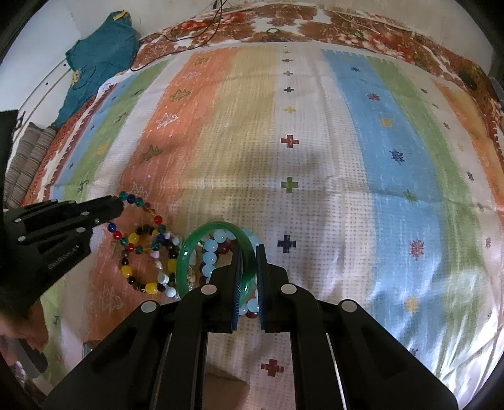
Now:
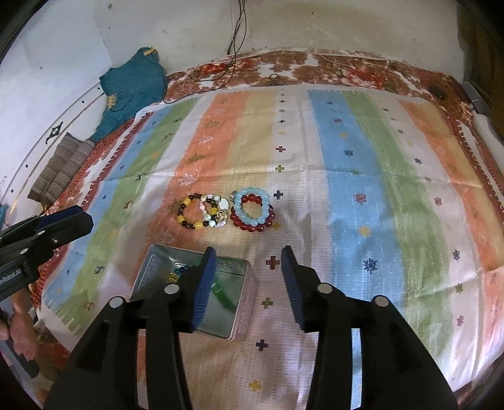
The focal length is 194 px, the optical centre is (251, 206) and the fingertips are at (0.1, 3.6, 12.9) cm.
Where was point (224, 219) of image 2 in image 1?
[189, 284]
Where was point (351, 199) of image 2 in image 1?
[405, 252]
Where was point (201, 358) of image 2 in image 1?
out of view
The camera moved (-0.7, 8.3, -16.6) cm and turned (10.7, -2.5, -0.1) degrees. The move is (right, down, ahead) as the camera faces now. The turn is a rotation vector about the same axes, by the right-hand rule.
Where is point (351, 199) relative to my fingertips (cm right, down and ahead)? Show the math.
Same point in image 1: (405, 252)
Lens distortion: too large to triangulate
Depth ≈ 29.3 cm
Right of the camera ≈ 16.6 cm
Down from the camera ≈ -1.2 cm
Offset = (right, down, depth) − fingertips = (16.6, -1.2, 29.3) − (0.1, 3.6, 12.9) = (16.5, -4.8, 16.4) cm
If I closed now, would that point be between the fingertips? no
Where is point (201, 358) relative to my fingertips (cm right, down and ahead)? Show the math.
Same point in image 1: out of view, so can't triangulate
Depth ≈ 18.9 cm
Right of the camera ≈ -6.6 cm
Down from the camera ≈ 19.8 cm
Offset = (right, down, depth) − fingertips = (-6.6, 19.8, 18.9) − (0.1, 3.6, 12.9) = (-6.7, 16.2, 6.0) cm
If I closed now, would that point be between the fingertips? no
